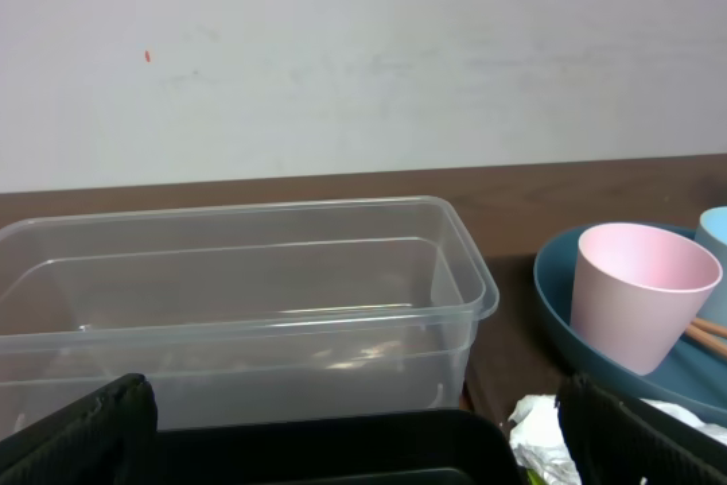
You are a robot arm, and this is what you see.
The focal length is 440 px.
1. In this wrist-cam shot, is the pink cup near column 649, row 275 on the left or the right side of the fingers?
right
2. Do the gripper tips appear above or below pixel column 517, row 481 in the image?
above
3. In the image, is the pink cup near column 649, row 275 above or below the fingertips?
above
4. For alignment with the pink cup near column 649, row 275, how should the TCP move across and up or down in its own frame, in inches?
right: 7.9 inches, down: 3.0 inches
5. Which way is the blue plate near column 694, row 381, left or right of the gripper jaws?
right
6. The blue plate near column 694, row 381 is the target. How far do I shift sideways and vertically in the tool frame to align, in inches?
right: 8.9 inches, down: 5.4 inches
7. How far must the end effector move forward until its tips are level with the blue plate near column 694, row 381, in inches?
5.8 inches
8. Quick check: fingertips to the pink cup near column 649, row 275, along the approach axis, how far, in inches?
7.2 inches
